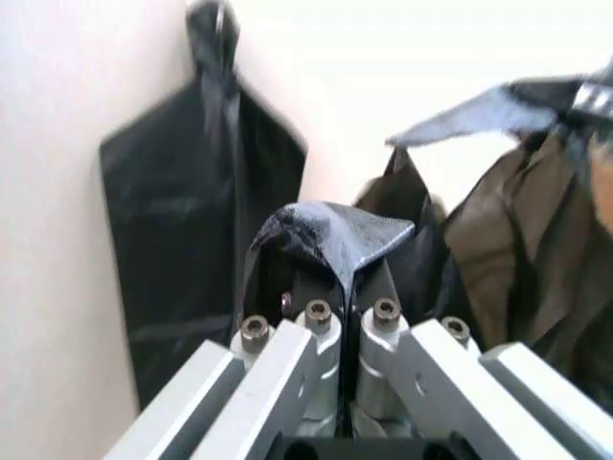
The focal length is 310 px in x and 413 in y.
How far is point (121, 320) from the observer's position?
40.6 cm

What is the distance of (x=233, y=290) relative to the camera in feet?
1.38

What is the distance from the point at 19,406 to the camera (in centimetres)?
35.8

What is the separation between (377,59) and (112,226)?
19.29 inches

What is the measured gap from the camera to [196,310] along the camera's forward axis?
1.307 feet

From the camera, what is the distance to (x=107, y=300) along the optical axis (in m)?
0.39

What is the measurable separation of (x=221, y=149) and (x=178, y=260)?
0.12m

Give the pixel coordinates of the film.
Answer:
[331, 230]

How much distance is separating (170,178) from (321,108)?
274mm

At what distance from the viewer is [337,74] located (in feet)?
1.74

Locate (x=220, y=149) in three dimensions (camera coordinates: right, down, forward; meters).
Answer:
(-0.106, -0.076, 0.381)

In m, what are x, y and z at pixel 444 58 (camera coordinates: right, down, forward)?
(0.325, -0.305, 0.724)

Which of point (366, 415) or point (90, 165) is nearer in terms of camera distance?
point (366, 415)

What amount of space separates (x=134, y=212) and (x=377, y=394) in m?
0.34

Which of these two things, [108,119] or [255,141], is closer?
[108,119]

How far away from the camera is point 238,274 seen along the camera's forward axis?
41.7cm

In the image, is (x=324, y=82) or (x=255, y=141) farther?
(x=324, y=82)

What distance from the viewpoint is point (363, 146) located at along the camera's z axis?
0.62 meters
